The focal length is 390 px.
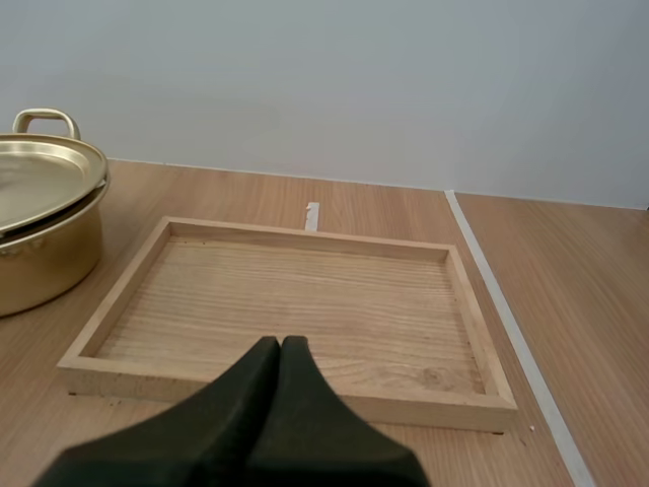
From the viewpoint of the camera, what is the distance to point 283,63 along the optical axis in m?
0.404

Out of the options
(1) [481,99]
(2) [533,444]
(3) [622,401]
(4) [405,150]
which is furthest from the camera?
(4) [405,150]

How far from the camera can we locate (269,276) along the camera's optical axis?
0.316m

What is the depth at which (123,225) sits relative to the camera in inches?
14.52

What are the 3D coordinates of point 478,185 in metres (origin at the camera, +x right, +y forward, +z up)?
(0.186, 0.482, 0.077)

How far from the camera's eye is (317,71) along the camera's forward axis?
40.8 cm

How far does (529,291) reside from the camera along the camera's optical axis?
13.54 inches

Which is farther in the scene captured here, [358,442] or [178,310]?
[178,310]

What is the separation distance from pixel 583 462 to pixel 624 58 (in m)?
0.390

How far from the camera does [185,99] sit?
429 mm

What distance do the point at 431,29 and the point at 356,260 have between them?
241mm

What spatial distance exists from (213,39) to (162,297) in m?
0.268

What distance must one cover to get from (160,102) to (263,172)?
0.445 feet

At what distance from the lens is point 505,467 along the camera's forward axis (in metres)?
0.214

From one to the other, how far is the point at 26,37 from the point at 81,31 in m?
0.058

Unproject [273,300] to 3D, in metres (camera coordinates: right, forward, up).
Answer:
(-0.040, 0.294, -0.040)

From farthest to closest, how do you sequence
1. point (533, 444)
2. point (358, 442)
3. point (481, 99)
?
1. point (481, 99)
2. point (533, 444)
3. point (358, 442)

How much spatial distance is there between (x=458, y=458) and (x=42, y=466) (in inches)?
8.58

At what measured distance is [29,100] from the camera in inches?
17.13

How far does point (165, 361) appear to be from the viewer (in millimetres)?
243

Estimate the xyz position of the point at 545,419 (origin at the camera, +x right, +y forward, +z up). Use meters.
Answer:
(0.135, 0.241, -0.107)

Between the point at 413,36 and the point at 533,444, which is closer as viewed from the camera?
the point at 533,444

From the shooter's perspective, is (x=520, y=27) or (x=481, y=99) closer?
(x=520, y=27)
